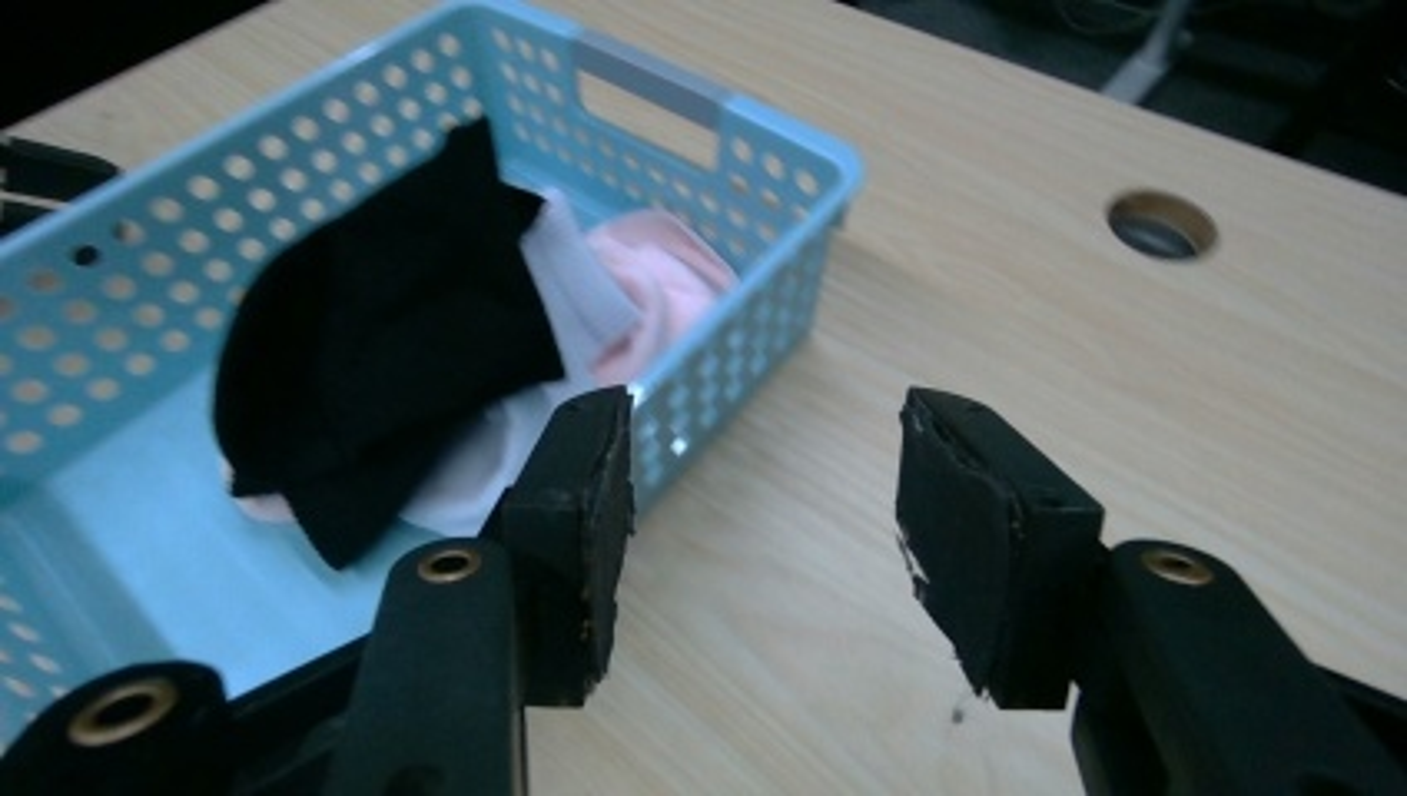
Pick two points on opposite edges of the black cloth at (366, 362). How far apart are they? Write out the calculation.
Real size ≈ 14.3 cm
Opposite edges: (233, 481), (535, 212)
Apparent size = sqrt((535 - 233)^2 + (481 - 212)^2) = 404 px
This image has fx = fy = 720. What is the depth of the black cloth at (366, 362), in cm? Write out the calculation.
Distance from the camera = focal length * real size / apparent size = 720 * 14.3 / 404 = 25.5 cm
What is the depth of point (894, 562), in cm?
25.2
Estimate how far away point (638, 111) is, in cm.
40.3
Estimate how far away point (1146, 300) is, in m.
0.313
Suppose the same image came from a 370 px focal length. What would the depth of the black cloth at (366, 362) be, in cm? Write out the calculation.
Distance from the camera = focal length * real size / apparent size = 370 * 14.3 / 404 = 13.1 cm
